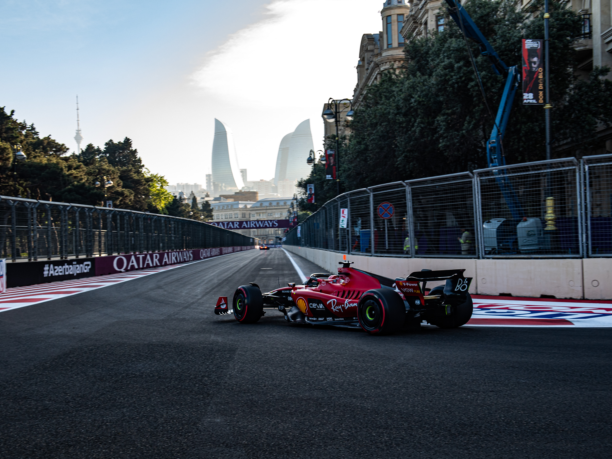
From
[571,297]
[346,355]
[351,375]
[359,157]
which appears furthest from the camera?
[359,157]

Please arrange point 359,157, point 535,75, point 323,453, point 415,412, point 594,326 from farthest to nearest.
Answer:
point 359,157 > point 535,75 > point 594,326 > point 415,412 > point 323,453

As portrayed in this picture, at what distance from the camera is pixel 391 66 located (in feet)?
154

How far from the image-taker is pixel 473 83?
21.9 m

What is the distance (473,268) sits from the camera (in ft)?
37.7

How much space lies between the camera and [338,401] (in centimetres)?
393

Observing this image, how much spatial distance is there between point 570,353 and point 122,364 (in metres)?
4.30

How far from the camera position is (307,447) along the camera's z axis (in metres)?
3.08

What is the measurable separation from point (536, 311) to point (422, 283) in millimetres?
2102

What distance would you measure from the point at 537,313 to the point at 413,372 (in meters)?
4.76

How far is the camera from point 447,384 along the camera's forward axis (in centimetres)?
433

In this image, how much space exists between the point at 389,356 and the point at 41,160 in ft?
158

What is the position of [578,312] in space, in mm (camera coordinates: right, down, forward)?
(4170, 1268, 8634)

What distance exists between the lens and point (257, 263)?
30858 mm

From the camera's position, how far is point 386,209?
13.6 meters

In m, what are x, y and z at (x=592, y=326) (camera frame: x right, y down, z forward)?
(3.69, 1.24, 7.27)

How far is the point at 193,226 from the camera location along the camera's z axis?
133 feet

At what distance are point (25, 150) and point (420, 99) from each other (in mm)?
38362

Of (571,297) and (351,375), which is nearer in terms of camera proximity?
(351,375)

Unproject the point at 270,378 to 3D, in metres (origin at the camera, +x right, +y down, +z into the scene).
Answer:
(-0.29, 1.24, 4.67)

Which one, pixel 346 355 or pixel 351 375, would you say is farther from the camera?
pixel 346 355

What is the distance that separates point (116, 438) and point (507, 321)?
605 centimetres

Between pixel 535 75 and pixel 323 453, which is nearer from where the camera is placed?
pixel 323 453
